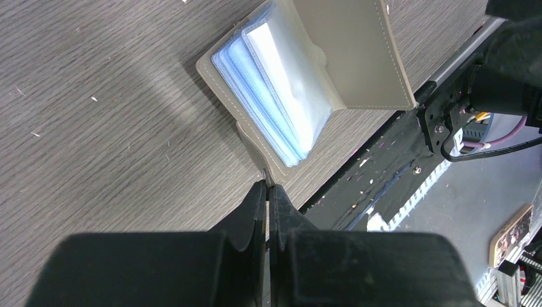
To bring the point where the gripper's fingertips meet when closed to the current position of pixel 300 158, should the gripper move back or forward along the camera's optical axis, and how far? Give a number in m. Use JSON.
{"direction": "forward", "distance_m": 0.054}

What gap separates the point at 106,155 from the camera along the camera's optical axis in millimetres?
168

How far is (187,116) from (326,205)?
0.536 feet

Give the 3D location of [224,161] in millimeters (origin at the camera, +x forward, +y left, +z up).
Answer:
(208, 35, -5)

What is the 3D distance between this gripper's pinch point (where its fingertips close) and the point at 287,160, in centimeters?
5.4

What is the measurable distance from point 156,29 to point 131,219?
0.123 metres

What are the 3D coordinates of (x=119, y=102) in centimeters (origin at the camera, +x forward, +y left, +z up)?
(16.5, 9.1, 3.1)

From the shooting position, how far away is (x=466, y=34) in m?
0.325

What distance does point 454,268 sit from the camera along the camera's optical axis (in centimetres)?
3.1

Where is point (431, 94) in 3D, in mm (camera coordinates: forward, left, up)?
(313, -184, 68)

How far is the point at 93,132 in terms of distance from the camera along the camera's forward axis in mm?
162

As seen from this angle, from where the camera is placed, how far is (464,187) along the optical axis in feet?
1.353

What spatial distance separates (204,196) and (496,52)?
352 millimetres

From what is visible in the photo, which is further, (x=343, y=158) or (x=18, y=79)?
(x=343, y=158)

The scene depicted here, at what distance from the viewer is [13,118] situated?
0.142 metres

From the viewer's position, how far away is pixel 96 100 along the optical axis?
0.158 m

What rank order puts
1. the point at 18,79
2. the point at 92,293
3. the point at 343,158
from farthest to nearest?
the point at 343,158
the point at 18,79
the point at 92,293

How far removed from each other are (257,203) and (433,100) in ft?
0.935

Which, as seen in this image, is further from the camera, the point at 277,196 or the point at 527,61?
the point at 527,61

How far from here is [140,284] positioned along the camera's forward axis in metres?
0.030

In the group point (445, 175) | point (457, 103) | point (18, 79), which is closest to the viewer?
point (18, 79)

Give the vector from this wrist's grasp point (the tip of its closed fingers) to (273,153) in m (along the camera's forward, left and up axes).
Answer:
(0.046, -0.005, 0.019)

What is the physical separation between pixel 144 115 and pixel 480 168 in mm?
482

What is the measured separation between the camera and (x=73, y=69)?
0.150 meters

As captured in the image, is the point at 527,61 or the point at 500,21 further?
the point at 500,21

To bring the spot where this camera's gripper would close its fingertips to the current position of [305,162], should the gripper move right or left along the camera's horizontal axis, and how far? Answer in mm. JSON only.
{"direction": "right", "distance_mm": 34}

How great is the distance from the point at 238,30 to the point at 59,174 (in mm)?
137
